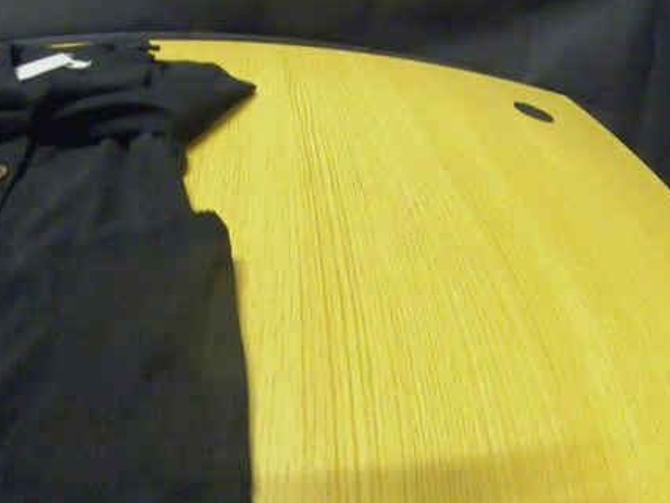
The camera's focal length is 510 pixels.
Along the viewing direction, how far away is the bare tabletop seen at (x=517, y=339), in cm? I'd estimate 24.9 centimetres.
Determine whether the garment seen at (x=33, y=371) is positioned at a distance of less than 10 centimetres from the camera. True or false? False
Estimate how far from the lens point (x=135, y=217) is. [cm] The camera is 26.4 centimetres from point (x=135, y=217).
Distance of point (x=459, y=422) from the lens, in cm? Maybe 19.8 centimetres.
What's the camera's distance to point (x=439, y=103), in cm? 54.5 centimetres, roughly.
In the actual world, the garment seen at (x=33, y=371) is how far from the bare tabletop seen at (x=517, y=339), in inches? It's about 8.8 inches.
